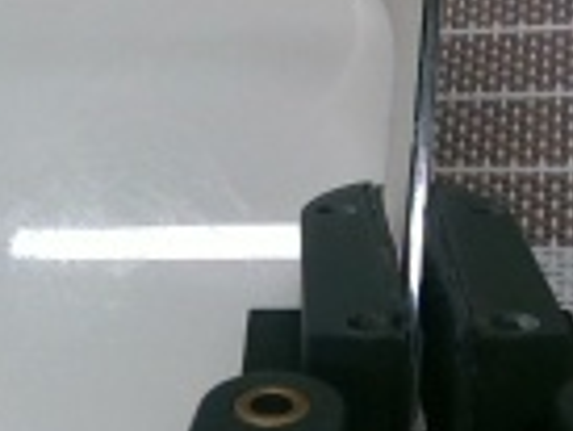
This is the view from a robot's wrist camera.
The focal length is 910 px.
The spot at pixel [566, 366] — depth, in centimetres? Roughly 7.4 centimetres from the viewpoint.
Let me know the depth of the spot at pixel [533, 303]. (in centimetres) 7.8 centimetres, roughly.
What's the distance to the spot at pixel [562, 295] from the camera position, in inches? Looks like 4.6 inches.
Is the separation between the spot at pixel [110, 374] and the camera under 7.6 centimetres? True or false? False.
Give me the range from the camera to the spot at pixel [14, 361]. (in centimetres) Around 12.3 centimetres.
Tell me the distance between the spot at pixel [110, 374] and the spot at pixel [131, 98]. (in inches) I'd say 1.9 inches.
